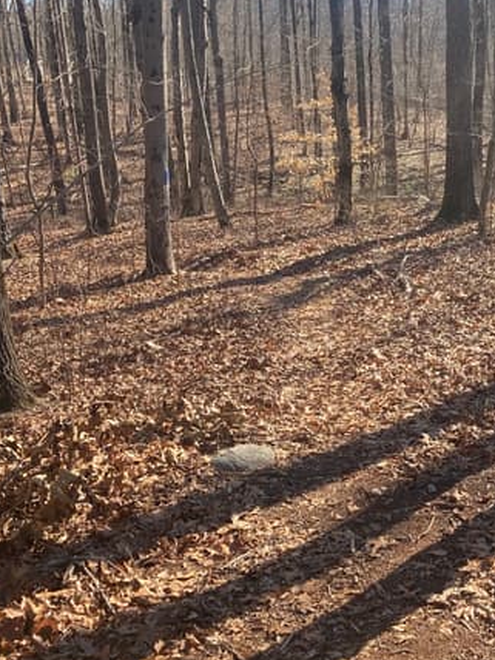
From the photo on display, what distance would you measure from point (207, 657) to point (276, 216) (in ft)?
45.4

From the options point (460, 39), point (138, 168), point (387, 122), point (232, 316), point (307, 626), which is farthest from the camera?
point (138, 168)

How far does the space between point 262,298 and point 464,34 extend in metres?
6.26

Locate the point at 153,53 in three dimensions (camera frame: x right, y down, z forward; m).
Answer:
(-1.26, -3.74, 10.11)

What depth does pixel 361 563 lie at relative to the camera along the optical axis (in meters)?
4.00

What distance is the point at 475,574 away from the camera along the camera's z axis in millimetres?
3775

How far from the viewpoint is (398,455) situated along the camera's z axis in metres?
5.07

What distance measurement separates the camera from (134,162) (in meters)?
27.0

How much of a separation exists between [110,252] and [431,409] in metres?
8.50

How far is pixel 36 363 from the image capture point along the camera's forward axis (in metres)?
7.35

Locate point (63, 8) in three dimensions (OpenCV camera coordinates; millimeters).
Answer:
(-4710, -8287, 19466)

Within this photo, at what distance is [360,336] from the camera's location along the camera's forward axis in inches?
305

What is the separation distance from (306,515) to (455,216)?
30.3 feet

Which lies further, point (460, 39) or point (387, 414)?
point (460, 39)

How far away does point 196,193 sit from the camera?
16859 mm

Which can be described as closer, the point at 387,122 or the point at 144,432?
the point at 144,432

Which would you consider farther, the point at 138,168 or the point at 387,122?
the point at 138,168

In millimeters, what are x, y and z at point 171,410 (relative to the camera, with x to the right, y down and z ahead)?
(-610, 661, 5964)

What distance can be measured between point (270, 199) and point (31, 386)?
14.6 m

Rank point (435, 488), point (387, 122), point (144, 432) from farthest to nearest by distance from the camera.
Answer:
1. point (387, 122)
2. point (144, 432)
3. point (435, 488)

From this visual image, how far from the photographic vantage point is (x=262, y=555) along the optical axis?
13.7 ft

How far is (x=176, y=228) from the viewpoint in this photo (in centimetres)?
1524

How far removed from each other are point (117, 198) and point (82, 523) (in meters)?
12.4
